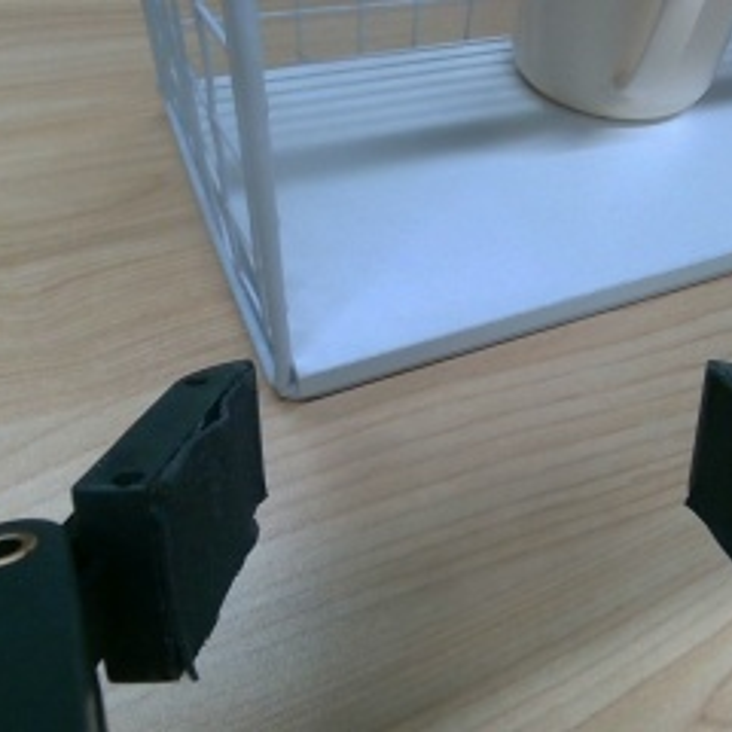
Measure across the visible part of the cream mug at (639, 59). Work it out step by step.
Physical size ≈ 7.6 cm
Edges: (516, 59), (718, 59)
Size in pixels = 718 - 516 = 202 px
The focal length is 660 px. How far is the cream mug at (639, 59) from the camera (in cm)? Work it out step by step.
Distance = focal length * physical size / size in pixels = 660 * 7.6 / 202 = 24.8 cm
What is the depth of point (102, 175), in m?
0.241
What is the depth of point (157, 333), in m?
0.199
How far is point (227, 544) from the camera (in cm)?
8.6
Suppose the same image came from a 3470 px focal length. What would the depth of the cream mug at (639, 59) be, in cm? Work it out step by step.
Distance = focal length * physical size / size in pixels = 3470 * 7.6 / 202 = 130.6 cm
